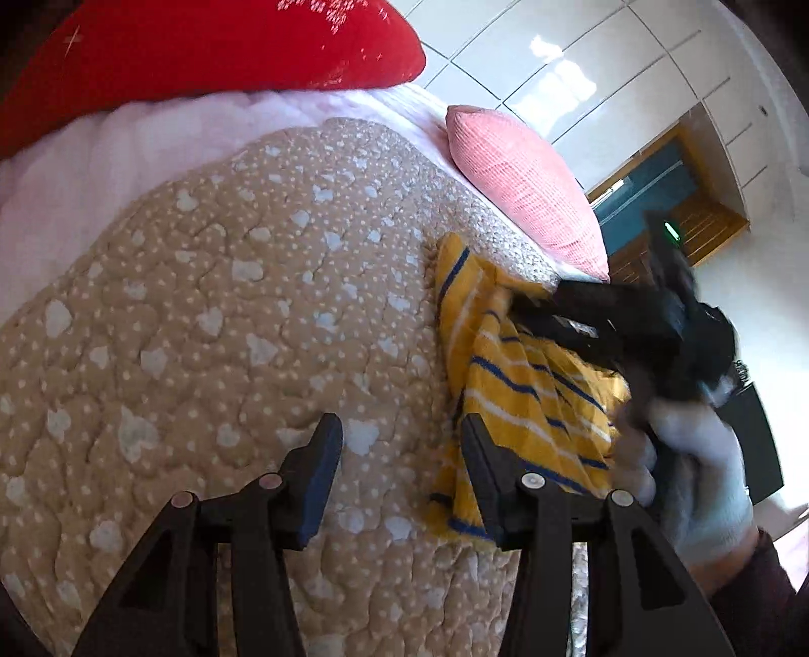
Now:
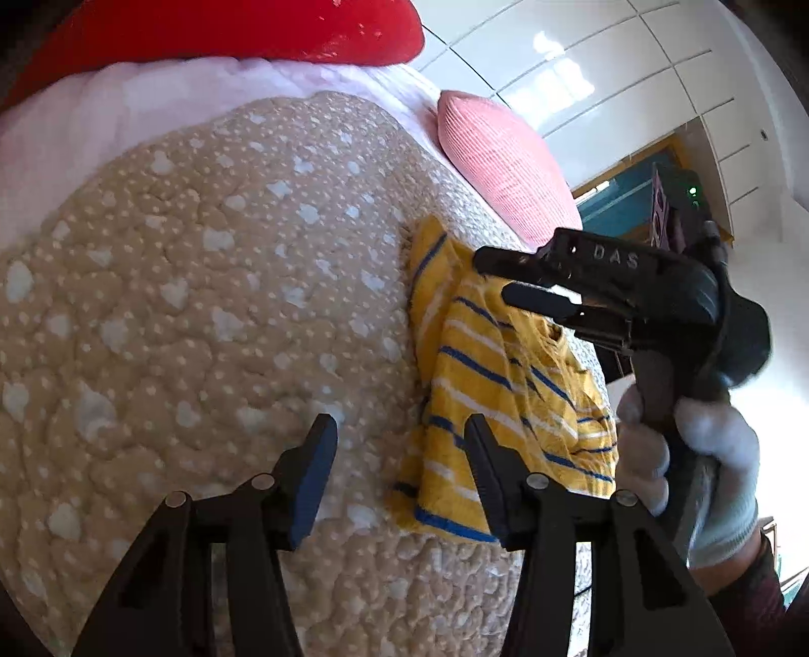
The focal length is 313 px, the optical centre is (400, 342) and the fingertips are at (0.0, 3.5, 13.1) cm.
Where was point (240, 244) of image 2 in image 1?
[268, 274]
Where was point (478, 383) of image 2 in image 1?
[507, 393]
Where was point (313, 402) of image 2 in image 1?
[348, 420]
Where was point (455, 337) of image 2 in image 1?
[486, 348]
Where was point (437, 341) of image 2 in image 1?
[467, 354]
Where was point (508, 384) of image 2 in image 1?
[535, 393]
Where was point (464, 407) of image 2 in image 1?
[495, 417]
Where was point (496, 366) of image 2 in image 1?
[522, 377]
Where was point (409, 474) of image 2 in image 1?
[445, 486]
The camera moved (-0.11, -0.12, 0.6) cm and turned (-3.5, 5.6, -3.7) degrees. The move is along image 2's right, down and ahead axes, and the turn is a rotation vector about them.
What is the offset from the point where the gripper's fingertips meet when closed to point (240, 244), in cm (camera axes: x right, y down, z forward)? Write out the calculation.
Match in image 1: (268, 274)
Lens distortion: too large to triangulate
Depth by eye ≈ 13.1 cm
Right of the camera ≈ -7.7 cm
Down from the camera ≈ -4.7 cm
Offset = (right, down, depth) − fingertips = (-7.7, -4.7, 13.1) − (0.0, 3.5, 13.1) = (-7.7, -8.2, 0.0) cm
Between the fingers? no
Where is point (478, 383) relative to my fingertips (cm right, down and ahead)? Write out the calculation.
Match in image 1: (507, 393)
Lens distortion: small
Corrected for the turn = (507, 393) rotated by (3.5, -5.6, 3.7) degrees = (470, 378)
Disparity in x = 470 − 478 = -8 px, too small to triangulate
Depth by eye ≈ 16.2 cm
Right of the camera = (x − centre x) × depth ÷ focal length = (478 − 400) × 16.2 ÷ 313 = 4.0 cm
Down from the camera = (y − centre y) × depth ÷ focal length = (383 − 342) × 16.2 ÷ 313 = 2.1 cm
Offset = (right, down, depth) − fingertips = (4.0, 2.1, 16.2) − (0.0, 3.5, 13.1) = (4.0, -1.4, 3.1) cm
Between the fingers? no
